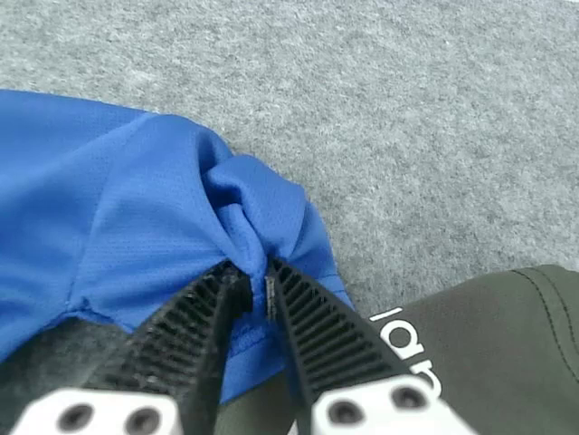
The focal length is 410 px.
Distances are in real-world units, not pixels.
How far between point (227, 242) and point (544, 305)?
120 mm

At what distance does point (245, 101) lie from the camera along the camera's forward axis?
0.201 meters

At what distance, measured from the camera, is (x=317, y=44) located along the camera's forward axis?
0.223m

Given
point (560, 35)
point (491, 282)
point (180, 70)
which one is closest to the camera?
point (491, 282)

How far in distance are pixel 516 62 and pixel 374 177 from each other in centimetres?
13.1

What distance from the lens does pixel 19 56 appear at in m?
0.190

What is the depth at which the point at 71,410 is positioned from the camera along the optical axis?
0.074 metres

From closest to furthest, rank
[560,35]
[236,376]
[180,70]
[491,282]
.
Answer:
1. [236,376]
2. [491,282]
3. [180,70]
4. [560,35]

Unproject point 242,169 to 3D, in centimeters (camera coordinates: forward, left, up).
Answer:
(14.4, 1.5, 1.5)

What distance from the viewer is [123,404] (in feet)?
0.244

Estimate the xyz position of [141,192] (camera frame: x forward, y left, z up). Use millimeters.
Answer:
(132, 46, 6)

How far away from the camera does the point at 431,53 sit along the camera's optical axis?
0.237 metres

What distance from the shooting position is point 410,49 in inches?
9.24

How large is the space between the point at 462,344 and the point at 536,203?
103 mm

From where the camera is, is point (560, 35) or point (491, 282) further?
point (560, 35)

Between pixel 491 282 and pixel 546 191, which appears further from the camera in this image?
pixel 546 191

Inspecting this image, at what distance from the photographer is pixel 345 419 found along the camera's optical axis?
2.99 inches

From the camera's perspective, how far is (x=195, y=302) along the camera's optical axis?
0.109m

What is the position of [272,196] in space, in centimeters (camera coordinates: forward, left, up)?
(14.2, 0.4, 0.5)

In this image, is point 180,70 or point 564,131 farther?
point 564,131

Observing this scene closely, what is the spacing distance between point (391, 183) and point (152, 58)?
13.1cm
